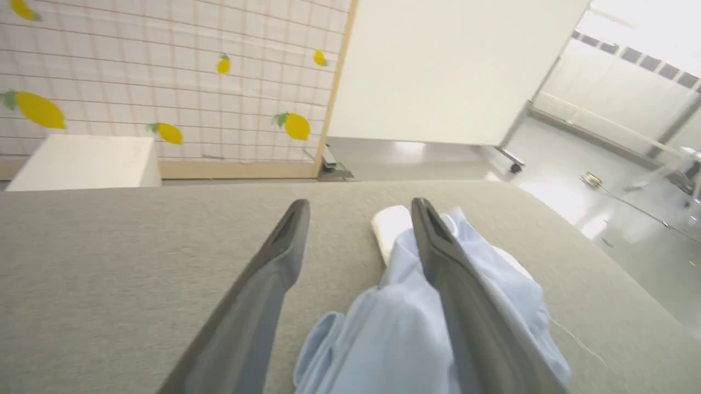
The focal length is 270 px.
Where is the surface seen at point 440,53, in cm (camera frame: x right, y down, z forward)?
(37.1, -54.7, 108.3)

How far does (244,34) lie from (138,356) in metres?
0.67

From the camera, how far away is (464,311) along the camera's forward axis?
0.06 metres

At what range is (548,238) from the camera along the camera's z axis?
0.43 m

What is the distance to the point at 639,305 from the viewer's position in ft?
1.20

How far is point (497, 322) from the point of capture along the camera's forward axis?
58 mm

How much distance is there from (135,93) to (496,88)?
1460 millimetres

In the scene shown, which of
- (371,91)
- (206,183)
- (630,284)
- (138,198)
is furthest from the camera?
(371,91)

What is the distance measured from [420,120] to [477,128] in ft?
1.35

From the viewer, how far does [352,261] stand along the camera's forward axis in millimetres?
271

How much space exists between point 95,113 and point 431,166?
1310 millimetres

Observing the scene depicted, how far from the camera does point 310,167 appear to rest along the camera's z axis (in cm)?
95.5

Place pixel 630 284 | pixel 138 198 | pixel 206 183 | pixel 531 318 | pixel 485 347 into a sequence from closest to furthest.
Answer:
pixel 485 347, pixel 531 318, pixel 138 198, pixel 630 284, pixel 206 183

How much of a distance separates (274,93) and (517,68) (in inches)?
48.04

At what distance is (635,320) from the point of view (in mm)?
335

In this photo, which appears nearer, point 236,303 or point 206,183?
point 236,303

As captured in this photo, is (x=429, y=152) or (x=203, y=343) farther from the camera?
(x=429, y=152)

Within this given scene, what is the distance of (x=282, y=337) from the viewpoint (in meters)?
0.20

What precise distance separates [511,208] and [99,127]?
93.4 cm

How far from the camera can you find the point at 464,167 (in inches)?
59.84

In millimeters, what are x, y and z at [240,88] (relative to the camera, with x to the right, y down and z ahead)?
(-287, -261, 699)

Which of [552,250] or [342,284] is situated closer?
[342,284]

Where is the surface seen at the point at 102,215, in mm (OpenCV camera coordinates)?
(-230, 26, 241)
